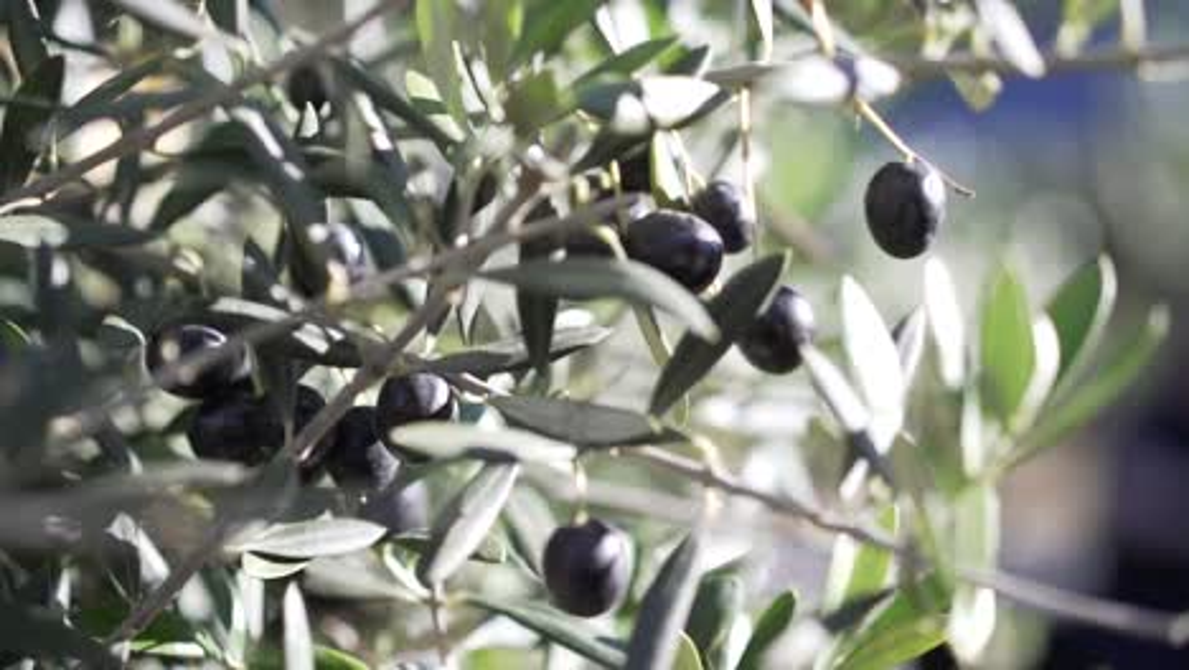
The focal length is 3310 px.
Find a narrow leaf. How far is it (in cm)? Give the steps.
Position in the image: (608, 285)
Opposite edges: (486, 270), (705, 308)
Apparent span = √((705 − 486)² + (308 − 270)²) = 222 px
Real span ≈ 4.4 cm
Depth = focal length × real span / apparent span = 3310 × 4.4 / 222 = 65.6 cm
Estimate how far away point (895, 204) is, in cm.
78.4
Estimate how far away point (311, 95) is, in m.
0.817
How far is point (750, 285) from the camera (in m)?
0.702
